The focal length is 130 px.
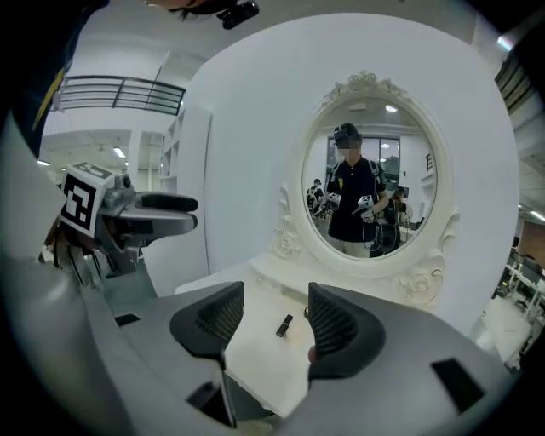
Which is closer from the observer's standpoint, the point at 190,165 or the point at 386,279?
the point at 386,279

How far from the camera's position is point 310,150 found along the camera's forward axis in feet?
1.547

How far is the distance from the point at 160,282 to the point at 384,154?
6.450ft

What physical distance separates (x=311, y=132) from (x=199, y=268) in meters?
1.585

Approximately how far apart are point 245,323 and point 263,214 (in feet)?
1.595

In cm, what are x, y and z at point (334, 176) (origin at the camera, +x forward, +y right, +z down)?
(44.4, 22.6, -15.9)

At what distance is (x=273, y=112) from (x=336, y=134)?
35.0 centimetres

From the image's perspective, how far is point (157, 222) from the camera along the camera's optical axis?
124 millimetres

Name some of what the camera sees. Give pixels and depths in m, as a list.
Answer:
- lipstick (284,324): 0.332 m

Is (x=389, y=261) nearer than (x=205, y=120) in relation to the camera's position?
Yes

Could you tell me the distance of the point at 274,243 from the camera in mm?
592

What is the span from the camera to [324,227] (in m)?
0.487

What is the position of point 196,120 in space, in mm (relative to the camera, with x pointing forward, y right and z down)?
(910, -716, -912)

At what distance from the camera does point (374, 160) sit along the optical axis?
1.164ft

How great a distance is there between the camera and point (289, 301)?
435 mm

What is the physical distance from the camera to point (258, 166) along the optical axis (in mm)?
654

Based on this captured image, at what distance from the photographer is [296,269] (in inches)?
19.78

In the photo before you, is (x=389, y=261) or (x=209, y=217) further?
(x=209, y=217)
